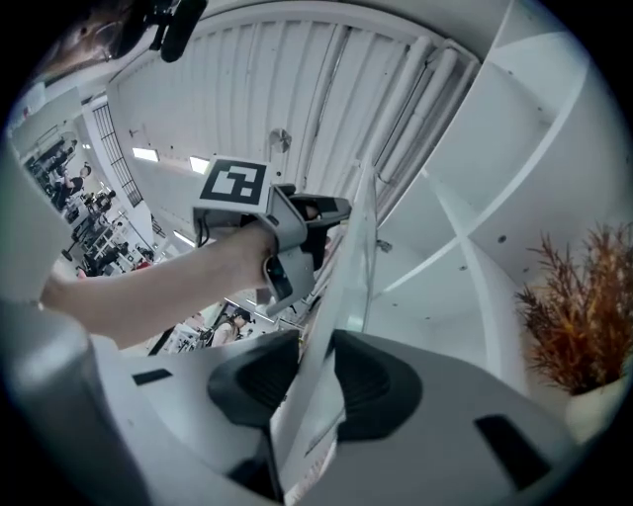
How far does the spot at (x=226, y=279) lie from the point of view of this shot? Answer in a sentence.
From where the picture was taken, the spot at (x=226, y=279) is about 0.12 meters away.
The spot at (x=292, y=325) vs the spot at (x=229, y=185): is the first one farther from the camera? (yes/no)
yes
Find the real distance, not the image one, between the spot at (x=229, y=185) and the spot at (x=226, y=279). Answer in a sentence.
The spot at (x=229, y=185) and the spot at (x=226, y=279) sit about 0.08 meters from each other.
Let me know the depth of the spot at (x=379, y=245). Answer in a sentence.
The estimated depth of the spot at (x=379, y=245) from the camera is 0.51 meters.
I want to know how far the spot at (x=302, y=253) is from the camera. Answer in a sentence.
The scene depth at the spot at (x=302, y=253) is 0.15 meters.
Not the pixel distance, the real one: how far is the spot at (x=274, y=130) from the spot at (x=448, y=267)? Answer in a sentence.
The straight-line distance between the spot at (x=274, y=130) and the spot at (x=448, y=267) is 1.28 meters.
